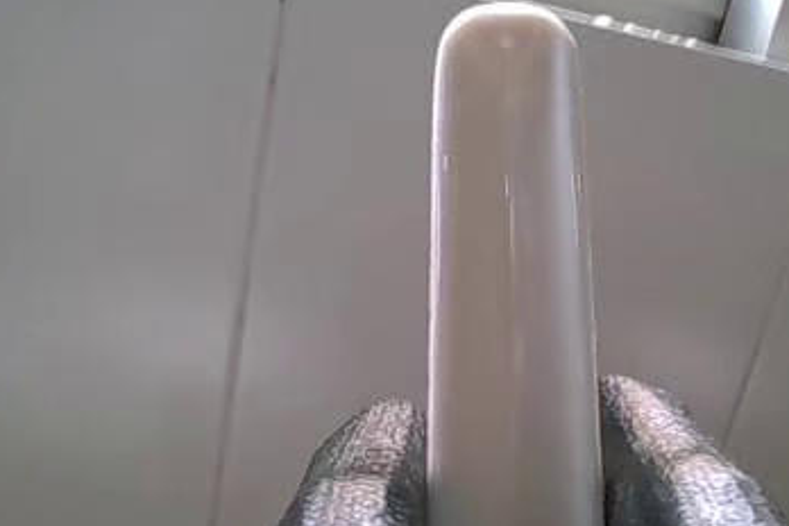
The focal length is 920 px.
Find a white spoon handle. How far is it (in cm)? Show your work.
Position in the image: (506, 443)
Edge pixels: (426, 474), (600, 458)
Size in pixels = sqrt((600 - 426)**2 + (474 - 458)**2) = 175 px
True size ~ 1.7 cm
Depth = focal length * true size / size in pixels = 920 * 1.7 / 175 = 8.9 cm
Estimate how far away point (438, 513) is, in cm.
8.7
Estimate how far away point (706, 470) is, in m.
0.079
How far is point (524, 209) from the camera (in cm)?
9.5
